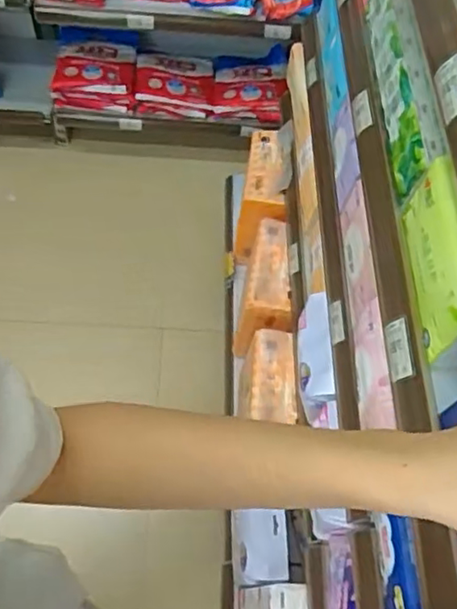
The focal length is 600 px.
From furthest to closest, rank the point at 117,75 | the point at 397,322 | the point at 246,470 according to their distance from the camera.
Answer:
the point at 117,75 → the point at 397,322 → the point at 246,470

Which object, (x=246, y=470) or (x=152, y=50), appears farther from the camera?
(x=152, y=50)

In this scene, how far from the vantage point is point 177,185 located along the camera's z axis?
1.644m

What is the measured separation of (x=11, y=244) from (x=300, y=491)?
150.6 cm

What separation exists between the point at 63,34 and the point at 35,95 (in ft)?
0.599

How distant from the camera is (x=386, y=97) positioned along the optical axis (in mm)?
684

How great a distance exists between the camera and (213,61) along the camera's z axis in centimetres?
165.1

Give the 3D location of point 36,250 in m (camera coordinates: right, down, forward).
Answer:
(-0.529, -0.148, 1.633)

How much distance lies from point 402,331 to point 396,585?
23.9cm

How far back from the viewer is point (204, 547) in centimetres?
123.7

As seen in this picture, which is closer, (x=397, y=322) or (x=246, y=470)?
(x=246, y=470)

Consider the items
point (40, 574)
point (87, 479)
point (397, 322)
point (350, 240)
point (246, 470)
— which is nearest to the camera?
point (246, 470)

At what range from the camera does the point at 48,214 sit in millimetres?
1642

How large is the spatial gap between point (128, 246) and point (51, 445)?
1.343 m

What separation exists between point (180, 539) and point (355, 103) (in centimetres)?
91.1

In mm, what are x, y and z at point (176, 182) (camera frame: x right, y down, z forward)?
(-146, -340, 1647)

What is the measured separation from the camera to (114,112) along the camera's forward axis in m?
1.539

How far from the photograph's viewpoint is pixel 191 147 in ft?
5.522

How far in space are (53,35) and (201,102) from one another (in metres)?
0.448

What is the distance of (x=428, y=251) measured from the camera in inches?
21.96

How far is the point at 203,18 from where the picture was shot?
129.5cm

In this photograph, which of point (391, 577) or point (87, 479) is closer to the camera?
point (87, 479)

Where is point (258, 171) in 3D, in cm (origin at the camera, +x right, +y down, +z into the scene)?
(6.0, -27.0, 120.3)
